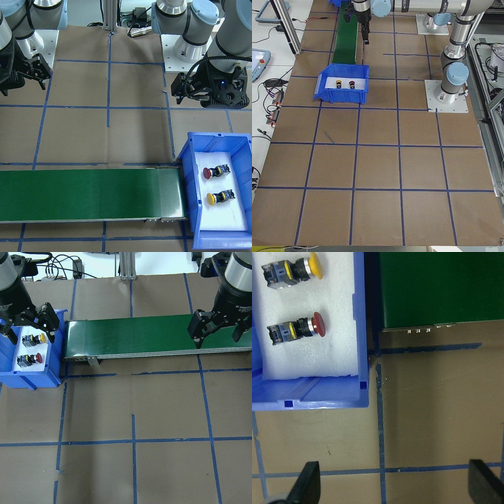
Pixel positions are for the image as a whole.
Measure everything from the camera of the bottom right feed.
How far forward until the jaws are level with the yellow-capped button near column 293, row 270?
Approx. 20.9 cm.
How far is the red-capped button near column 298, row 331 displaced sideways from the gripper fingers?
Left by 12.6 cm.
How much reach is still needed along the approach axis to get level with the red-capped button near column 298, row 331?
Approx. 21.6 cm.
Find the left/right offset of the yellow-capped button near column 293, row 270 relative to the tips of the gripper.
Left by 12.7 cm.
